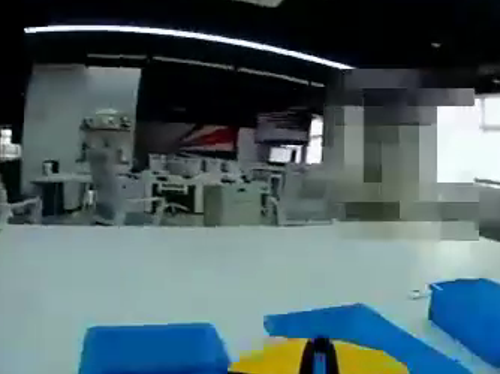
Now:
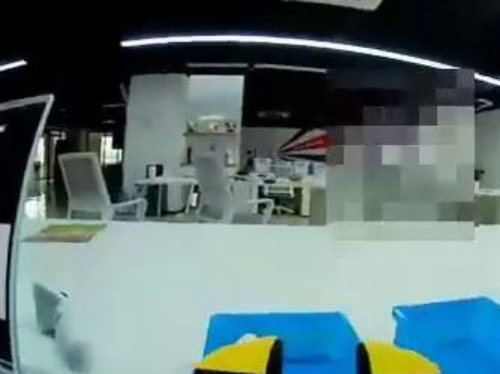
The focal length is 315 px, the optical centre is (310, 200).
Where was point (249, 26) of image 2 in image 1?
[152, 17]
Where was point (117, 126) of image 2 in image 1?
[16, 119]
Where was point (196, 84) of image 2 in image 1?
[95, 76]
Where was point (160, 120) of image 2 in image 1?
[58, 113]
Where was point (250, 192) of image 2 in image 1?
[144, 190]
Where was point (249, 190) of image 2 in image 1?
[142, 188]
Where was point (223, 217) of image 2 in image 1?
[116, 218]
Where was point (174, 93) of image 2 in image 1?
[73, 85]
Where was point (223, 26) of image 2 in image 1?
[127, 16]
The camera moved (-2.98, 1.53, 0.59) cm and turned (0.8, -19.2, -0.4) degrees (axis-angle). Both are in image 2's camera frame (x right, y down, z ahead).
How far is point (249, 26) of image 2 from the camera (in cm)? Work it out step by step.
Match in image 1: (152, 17)
Lens distortion: too large to triangulate
Depth ≈ 318.2 cm
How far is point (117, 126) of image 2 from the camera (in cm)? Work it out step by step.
Match in image 1: (16, 119)
Lens distortion: too large to triangulate
Depth ≈ 390.4 cm
